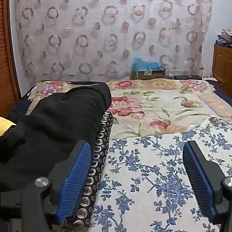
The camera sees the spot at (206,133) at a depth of 45 cm.
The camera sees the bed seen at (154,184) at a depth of 33 cm.
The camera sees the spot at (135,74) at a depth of 203 cm.
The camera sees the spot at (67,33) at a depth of 190 cm.
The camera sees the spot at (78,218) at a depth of 23 cm.
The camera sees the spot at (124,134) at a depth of 91 cm.
